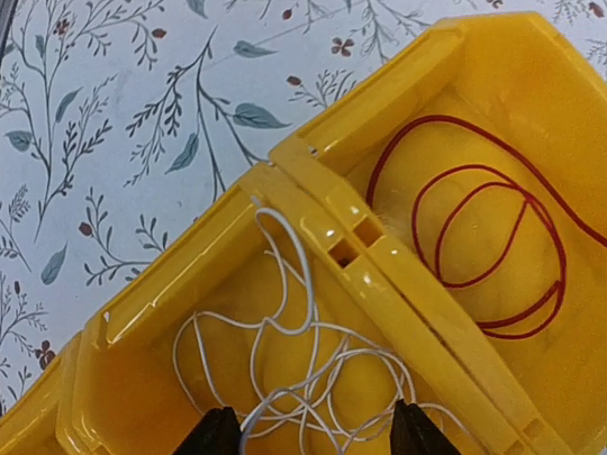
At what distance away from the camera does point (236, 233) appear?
15.0 cm

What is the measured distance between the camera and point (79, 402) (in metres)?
0.12

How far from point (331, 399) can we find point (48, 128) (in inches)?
9.54

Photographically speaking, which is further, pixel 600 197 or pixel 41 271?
pixel 41 271

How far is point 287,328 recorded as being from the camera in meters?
0.18

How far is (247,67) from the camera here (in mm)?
208

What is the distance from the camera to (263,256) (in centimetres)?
18.7

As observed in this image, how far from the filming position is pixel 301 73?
205 millimetres

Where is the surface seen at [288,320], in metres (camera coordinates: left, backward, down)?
(0.007, -0.183, 0.045)

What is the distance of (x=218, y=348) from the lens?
18.4cm

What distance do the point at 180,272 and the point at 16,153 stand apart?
18.0 centimetres

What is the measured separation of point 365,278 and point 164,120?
15.8 cm

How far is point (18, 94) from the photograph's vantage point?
0.725 ft

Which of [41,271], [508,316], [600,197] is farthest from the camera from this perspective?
[41,271]

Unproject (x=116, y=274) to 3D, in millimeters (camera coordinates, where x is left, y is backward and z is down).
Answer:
(105, -197, 26)

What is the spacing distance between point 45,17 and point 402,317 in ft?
1.09

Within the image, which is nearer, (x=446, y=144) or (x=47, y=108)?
(x=446, y=144)
